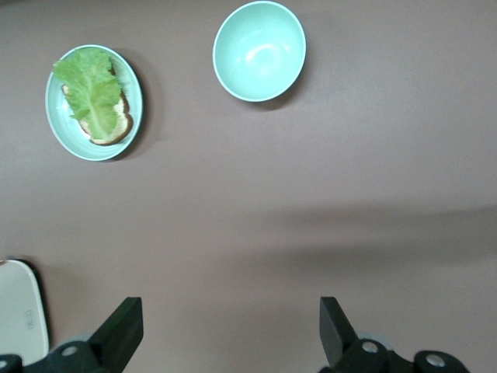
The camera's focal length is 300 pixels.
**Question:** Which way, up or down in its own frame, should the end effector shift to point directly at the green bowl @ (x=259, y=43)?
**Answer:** Up.

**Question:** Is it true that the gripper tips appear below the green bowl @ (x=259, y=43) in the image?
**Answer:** Yes.

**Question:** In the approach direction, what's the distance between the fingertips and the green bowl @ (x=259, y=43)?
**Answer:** Approximately 0.313 metres.

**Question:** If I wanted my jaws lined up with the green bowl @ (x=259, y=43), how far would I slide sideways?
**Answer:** 0.023 metres to the right.

